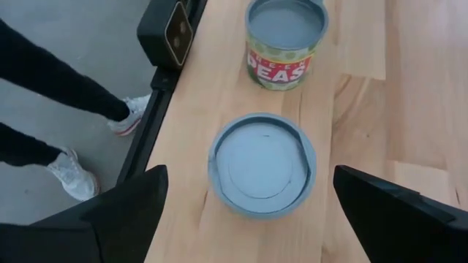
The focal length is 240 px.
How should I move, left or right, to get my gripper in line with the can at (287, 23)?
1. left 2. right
2
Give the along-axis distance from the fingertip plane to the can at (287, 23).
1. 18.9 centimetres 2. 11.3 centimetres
2
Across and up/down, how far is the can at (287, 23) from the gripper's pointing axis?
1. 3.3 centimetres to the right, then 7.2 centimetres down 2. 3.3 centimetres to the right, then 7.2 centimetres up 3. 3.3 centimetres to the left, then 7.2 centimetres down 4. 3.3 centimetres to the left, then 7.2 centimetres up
2
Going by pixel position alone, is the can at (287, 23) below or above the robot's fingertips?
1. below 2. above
2
